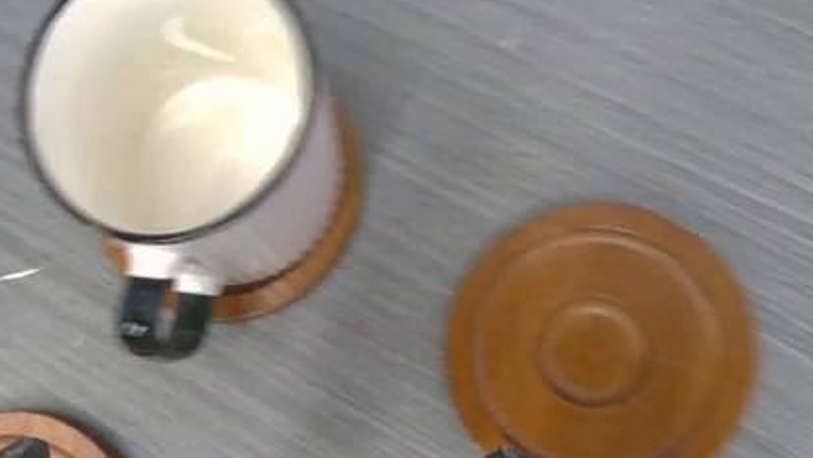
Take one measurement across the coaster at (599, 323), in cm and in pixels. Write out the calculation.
Real size: about 10.8 cm
Edges: (462, 287), (745, 404)
Size in pixels = sqrt((745 - 462)^2 + (404 - 287)^2) = 306 px
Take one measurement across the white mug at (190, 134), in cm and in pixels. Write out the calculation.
Real size: about 8.2 cm
Edges: (62, 201), (319, 69)
Size in pixels = sqrt((319 - 62)^2 + (201 - 69)^2) = 289 px
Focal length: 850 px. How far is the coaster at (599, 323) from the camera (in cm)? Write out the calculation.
Distance from the camera = focal length * real size / size in pixels = 850 * 10.8 / 306 = 30.0 cm
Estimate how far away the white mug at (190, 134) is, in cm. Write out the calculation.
Distance from the camera = focal length * real size / size in pixels = 850 * 8.2 / 289 = 24.1 cm
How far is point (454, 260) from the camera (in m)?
0.328
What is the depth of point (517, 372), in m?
0.314
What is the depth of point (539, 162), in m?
0.325
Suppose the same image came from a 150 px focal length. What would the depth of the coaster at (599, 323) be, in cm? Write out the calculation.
Distance from the camera = focal length * real size / size in pixels = 150 * 10.8 / 306 = 5.3 cm
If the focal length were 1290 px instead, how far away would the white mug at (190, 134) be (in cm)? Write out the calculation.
Distance from the camera = focal length * real size / size in pixels = 1290 * 8.2 / 289 = 36.6 cm
